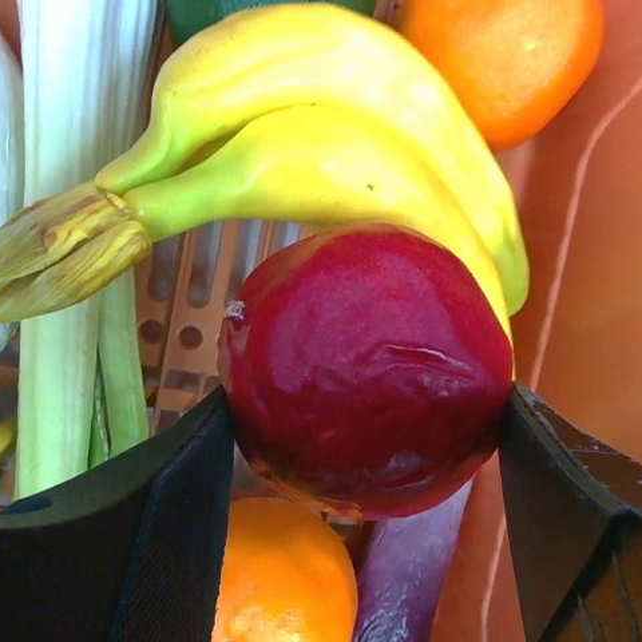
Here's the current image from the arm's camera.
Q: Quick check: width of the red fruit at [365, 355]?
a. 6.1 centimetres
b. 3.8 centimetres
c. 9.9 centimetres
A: a.
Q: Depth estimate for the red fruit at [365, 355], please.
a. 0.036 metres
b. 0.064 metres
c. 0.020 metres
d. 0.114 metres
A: d.
